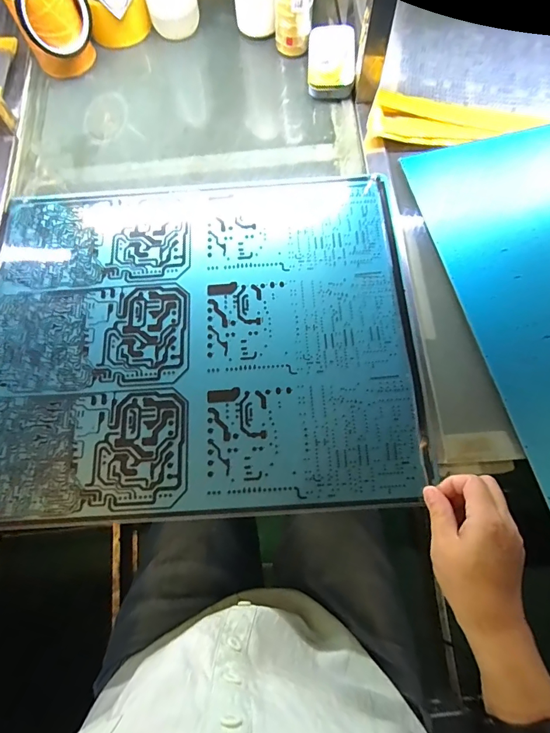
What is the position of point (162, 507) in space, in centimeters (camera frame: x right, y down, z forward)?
(-11.3, 14.1, 40.0)

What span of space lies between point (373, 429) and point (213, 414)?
0.548ft

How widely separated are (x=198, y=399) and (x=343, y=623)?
0.288 m

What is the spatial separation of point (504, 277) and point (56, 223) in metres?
0.546

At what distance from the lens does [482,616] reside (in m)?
0.310

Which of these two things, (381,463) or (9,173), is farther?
(9,173)

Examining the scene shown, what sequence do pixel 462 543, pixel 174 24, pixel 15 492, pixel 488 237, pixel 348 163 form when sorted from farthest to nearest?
pixel 174 24
pixel 348 163
pixel 488 237
pixel 15 492
pixel 462 543

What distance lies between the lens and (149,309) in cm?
46.6

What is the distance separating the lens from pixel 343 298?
0.462 meters

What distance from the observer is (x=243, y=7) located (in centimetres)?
57.0

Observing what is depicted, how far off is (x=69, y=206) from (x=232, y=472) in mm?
400

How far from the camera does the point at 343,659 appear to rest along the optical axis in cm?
39.8

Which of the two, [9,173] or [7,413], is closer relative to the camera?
[7,413]

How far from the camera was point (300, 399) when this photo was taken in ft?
1.401

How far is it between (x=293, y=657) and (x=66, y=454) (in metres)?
0.297

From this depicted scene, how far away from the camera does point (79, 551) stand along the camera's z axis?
3.861 feet

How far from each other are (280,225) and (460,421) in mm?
309

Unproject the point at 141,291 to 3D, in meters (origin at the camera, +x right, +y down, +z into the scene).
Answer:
(-0.158, -0.089, 0.473)

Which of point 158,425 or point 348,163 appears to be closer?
point 158,425

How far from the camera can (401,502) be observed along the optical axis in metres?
0.394

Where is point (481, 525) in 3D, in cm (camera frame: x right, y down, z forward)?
(17.0, 13.1, 33.0)

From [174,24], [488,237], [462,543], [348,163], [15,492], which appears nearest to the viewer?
[462,543]

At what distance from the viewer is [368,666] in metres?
0.399
